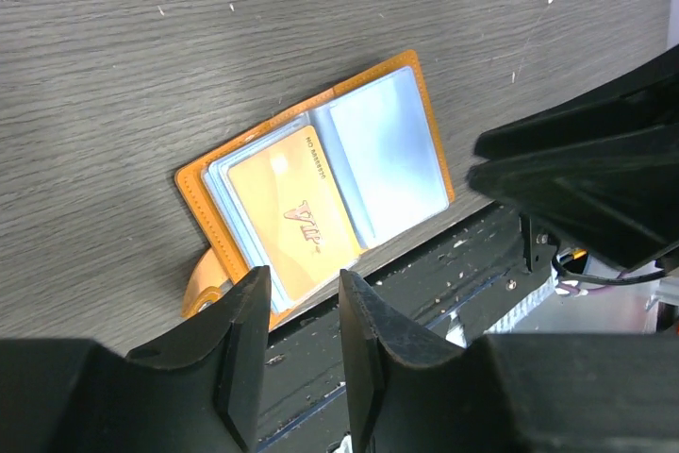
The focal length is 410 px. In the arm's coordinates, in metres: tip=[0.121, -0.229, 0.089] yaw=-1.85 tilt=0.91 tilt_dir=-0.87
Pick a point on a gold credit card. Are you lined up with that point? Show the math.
Gold credit card: at (284, 183)
Spot straight below the gripper: (221, 245)
Error right in the picture ≈ 0.034 m
Error up in the picture ≈ 0.031 m
Picture right, in the arm's axes = (cos(yaw), sin(yaw)) = (cos(-1.85), sin(-1.85)) = (-0.276, -0.961)
Picture up, in the arm's axes = (-sin(yaw), cos(yaw)) = (0.961, -0.276)
Move = error right × picture right + error up × picture up = 0.034 × (-0.276, -0.961) + 0.031 × (0.961, -0.276) = (0.020, -0.041) m
Target = tip + move = (0.121, -0.229) + (0.020, -0.041) = (0.141, -0.270) m
Length of the move = √(0.020² + (-0.041)²) = 0.046 m
Lined up (within 0.02 m)? 0.046 ≥ 0.02, so no
